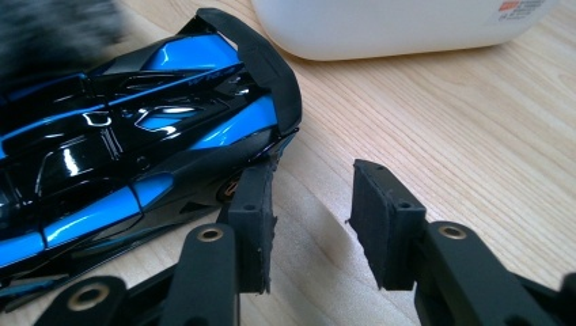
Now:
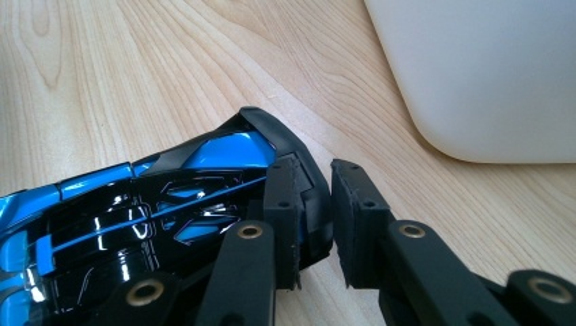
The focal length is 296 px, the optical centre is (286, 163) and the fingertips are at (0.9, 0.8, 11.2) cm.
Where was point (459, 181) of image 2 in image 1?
[343, 83]
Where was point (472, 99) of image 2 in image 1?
out of view
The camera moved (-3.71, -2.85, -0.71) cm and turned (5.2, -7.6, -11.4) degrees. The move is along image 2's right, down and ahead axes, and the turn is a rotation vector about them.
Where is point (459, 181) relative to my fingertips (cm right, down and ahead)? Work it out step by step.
Match in image 1: (343, 83)
Lens distortion: small
Without the rotation = (343, 83) rotated by (-5.2, 7.6, 11.4) degrees = (396, 126)
Disparity in x = 396 - 459 = -63 px
Pixels from centre = 396 - 286 = 110 px
Depth = (focal length × move right - pixels from centre × move ahead) / disparity = (296 × (-3.71) - 110 × (-0.71)) / (-63) = (-1098.16 - (-78.1)) / (-63) = -1020.06 / (-63) = 16.2 cm
Right of the camera = (x - centre x) × depth / focal length = (459 - 286) × 16.2 / 296 = 9.5 cm
Down from the camera = (y - centre y) × depth / focal length = (181 - 163) × 16.2 / 296 = 1.0 cm
Offset = (right, down, depth) - fingertips = (9.5, 1.0, 16.2) - (0.9, 0.8, 11.2) = (8.6, 0.2, 5.0) cm
Between the fingers? no
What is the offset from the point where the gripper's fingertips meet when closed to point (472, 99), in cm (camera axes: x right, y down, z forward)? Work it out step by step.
Match in image 1: out of view, so can't triangulate
Depth ≈ 13.7 cm
Right of the camera = (x - centre x) × depth / focal length = (472 - 286) × 13.7 / 296 = 8.6 cm
Down from the camera = (y - centre y) × depth / focal length = (99 - 163) × 13.7 / 296 = -3.0 cm
Offset = (right, down, depth) - fingertips = (8.6, -3.0, 13.7) - (0.9, 0.8, 11.2) = (7.7, -3.8, 2.5) cm
Between the fingers? no
